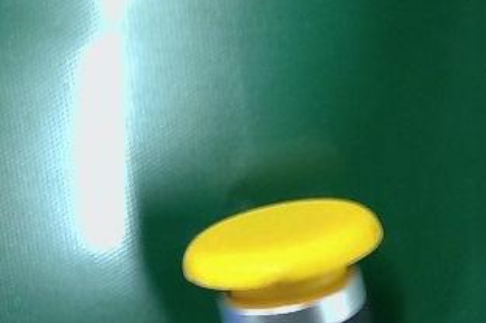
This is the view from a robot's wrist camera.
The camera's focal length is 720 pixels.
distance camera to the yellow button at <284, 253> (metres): 0.14
